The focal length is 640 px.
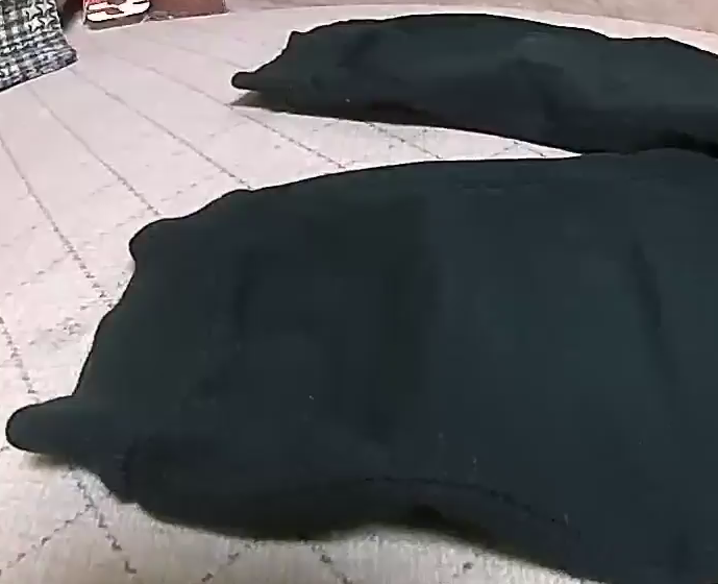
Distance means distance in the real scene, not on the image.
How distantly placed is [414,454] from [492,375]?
0.099 feet

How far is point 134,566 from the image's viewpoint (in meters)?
0.120

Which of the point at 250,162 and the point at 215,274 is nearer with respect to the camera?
the point at 215,274

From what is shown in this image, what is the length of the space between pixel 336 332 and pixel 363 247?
0.033 metres

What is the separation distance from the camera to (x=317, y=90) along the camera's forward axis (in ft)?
0.972

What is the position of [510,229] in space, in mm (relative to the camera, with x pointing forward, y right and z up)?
(197, 46, 20)

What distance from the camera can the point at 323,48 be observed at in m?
0.338

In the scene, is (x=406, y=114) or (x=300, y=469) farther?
(x=406, y=114)

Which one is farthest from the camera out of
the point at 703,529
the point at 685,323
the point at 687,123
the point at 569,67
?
the point at 569,67

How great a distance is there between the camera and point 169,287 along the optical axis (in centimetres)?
18.2

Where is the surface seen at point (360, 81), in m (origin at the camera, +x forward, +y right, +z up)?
(0.299, -0.001, 0.102)

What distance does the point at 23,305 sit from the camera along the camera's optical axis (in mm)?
200

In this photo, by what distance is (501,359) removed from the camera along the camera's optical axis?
0.484ft

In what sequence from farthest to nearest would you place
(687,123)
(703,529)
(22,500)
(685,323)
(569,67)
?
(569,67) → (687,123) → (685,323) → (22,500) → (703,529)

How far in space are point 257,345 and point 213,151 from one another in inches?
5.70

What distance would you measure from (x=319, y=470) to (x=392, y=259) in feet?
0.237

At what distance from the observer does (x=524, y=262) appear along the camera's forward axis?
183 mm

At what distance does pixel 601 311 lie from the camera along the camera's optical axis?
16.7cm

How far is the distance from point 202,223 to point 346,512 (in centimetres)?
11.2

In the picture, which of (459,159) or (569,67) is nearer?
(459,159)

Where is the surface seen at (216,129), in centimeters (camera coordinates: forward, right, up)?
(29.5, -6.7, 7.9)

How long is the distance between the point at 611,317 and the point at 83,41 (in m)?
0.524

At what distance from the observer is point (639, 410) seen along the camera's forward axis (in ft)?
0.456
